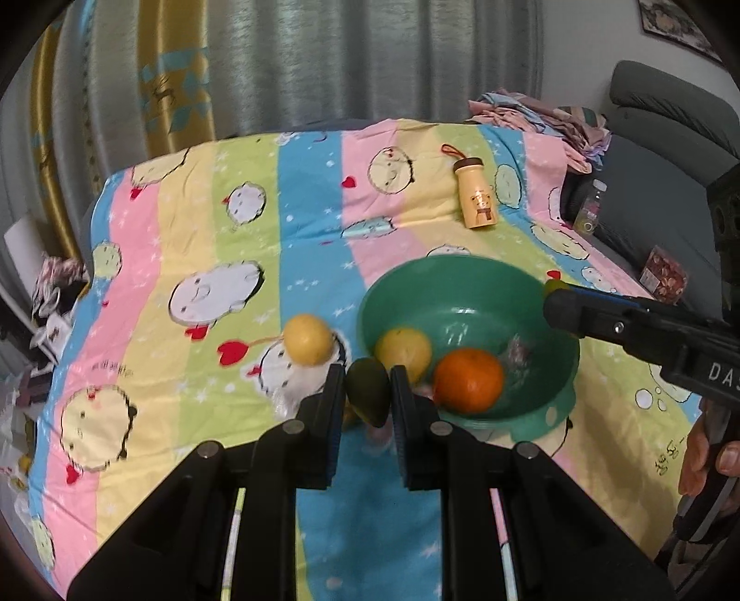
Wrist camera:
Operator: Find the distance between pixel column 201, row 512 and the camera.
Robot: 0.041 m
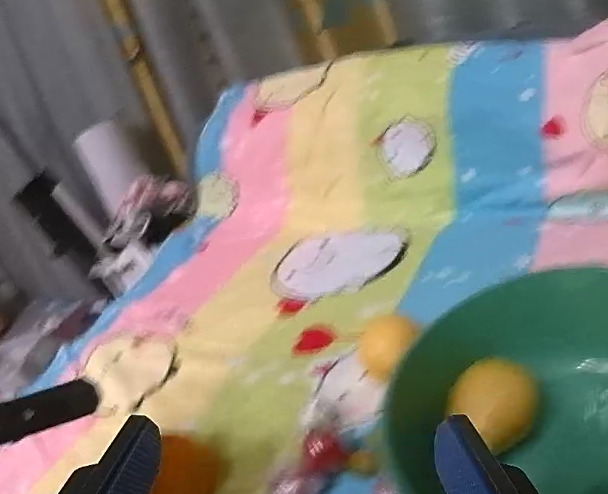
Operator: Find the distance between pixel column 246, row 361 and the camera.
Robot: 0.430 m
